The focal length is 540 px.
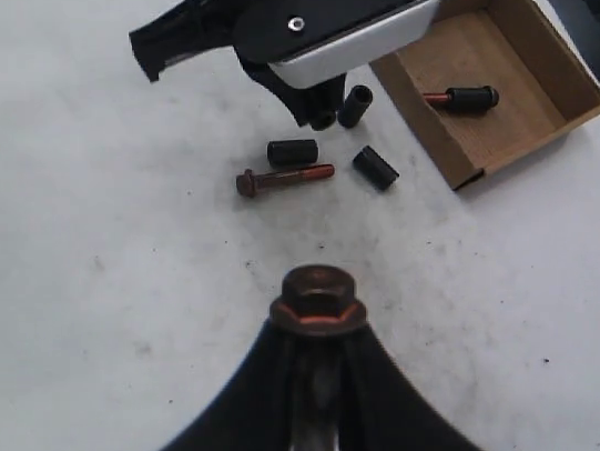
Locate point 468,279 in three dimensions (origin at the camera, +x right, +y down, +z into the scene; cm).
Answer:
(12.6, 4.0, 40.4)

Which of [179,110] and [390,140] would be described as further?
[390,140]

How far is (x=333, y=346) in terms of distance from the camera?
104mm

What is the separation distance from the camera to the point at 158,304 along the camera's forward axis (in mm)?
342

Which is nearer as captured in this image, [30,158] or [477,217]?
[30,158]

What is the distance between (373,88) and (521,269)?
186 mm

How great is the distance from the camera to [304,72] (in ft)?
0.622

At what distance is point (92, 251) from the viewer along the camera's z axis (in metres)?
0.343

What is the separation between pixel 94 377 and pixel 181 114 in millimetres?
182

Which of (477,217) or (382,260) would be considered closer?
(382,260)

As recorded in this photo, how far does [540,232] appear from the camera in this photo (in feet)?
1.428

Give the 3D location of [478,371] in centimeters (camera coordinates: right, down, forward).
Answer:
(12.5, 10.2, 38.0)

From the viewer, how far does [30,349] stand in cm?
31.7

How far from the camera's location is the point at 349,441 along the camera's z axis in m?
0.096

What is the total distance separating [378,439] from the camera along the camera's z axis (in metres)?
0.074

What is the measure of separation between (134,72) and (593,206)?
0.387m

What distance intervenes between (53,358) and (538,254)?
1.147ft
